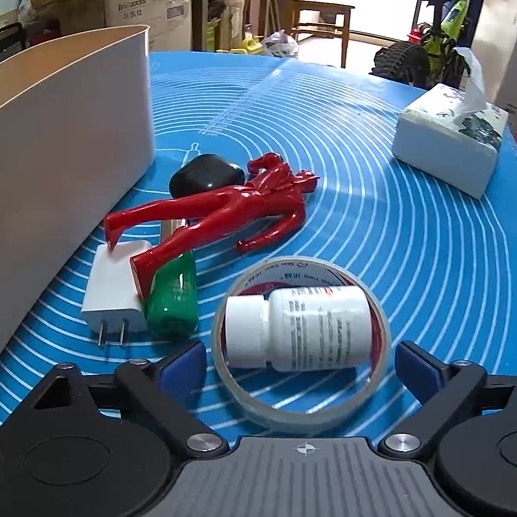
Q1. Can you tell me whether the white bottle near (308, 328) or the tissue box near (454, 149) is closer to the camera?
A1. the white bottle

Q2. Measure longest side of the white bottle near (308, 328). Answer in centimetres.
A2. 5.6 centimetres

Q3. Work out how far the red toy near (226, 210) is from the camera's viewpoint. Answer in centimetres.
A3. 17.4 centimetres

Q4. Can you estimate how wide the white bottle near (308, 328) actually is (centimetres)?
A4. 3.3 centimetres

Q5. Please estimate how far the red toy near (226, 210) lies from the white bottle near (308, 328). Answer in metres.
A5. 0.083 metres

